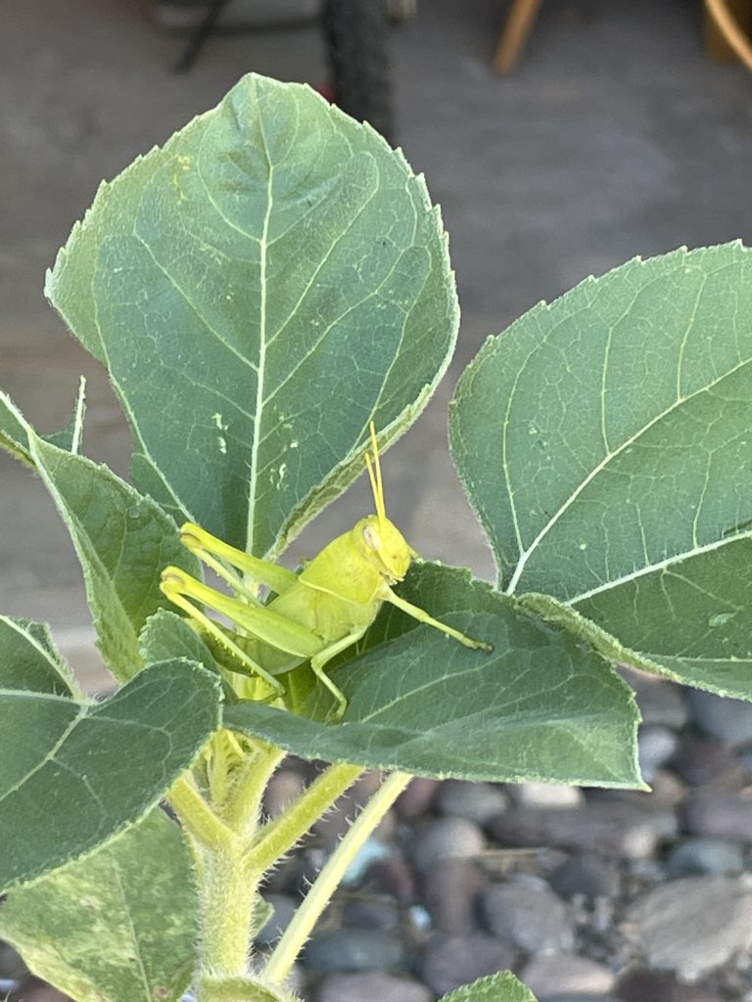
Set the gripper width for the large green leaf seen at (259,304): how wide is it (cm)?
Roughly 7.5cm.

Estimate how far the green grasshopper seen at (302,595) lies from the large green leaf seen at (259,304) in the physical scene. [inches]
Just about 1.9in.

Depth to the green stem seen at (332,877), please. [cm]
It's roughly 33.6cm from the lens.

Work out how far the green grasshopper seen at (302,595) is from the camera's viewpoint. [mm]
Estimated at 315mm.

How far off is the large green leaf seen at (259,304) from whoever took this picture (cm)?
Around 31.4cm.

